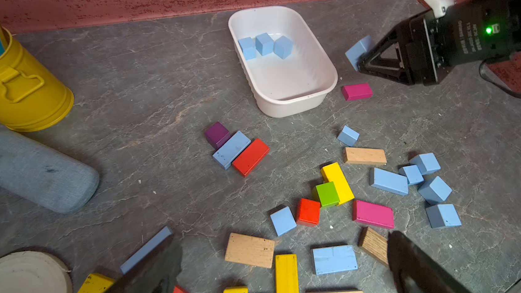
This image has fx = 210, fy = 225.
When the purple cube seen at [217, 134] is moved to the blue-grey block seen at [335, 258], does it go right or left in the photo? Right
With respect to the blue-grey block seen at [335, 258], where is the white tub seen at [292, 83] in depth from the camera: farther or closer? Farther
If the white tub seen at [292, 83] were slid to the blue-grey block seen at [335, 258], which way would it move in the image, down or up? Down
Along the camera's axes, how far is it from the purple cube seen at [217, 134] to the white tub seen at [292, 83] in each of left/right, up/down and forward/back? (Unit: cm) Right by 12.5 centimetres, then up by 9.7 centimetres, then forward by 11.1 centimetres
